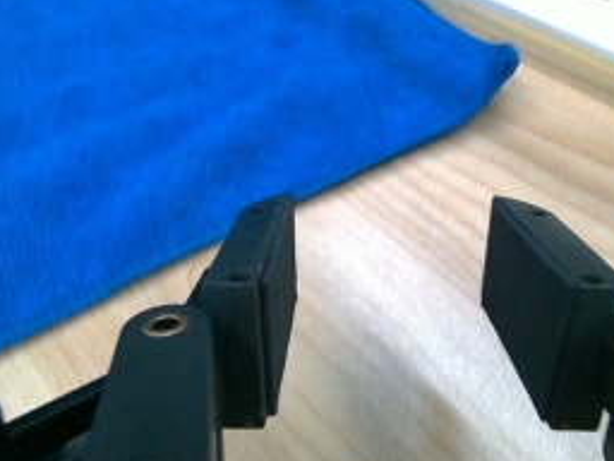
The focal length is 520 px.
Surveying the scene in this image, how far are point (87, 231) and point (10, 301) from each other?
2.8 cm

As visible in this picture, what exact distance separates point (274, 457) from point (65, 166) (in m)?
0.121

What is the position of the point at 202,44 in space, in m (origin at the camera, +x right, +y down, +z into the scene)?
(-0.043, -0.078, 0.221)

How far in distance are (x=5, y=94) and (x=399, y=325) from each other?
0.590 feet

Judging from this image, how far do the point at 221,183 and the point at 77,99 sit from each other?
7.8 centimetres

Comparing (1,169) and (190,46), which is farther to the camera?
(190,46)

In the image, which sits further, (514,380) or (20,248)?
(20,248)

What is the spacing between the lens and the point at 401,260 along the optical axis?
0.490 ft

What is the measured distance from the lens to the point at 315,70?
0.202 m

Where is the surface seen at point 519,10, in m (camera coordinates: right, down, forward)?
(0.082, -0.085, 0.193)

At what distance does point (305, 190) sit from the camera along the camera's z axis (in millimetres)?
166

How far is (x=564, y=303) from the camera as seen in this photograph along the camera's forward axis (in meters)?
0.071

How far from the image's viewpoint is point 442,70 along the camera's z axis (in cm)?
19.2

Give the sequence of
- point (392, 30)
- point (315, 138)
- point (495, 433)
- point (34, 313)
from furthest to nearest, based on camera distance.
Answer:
point (392, 30), point (315, 138), point (34, 313), point (495, 433)

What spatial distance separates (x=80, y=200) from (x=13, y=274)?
3.0cm

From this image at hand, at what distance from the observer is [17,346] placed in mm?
147

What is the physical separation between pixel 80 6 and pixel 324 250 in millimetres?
186

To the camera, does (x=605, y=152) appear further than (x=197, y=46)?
No

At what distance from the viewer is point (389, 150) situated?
17.3cm

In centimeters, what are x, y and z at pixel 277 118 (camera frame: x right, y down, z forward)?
(-1.0, -4.0, 18.7)

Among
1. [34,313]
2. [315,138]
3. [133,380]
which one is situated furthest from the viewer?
[315,138]

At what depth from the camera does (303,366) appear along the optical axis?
134mm

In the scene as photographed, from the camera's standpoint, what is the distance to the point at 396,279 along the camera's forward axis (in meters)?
0.145
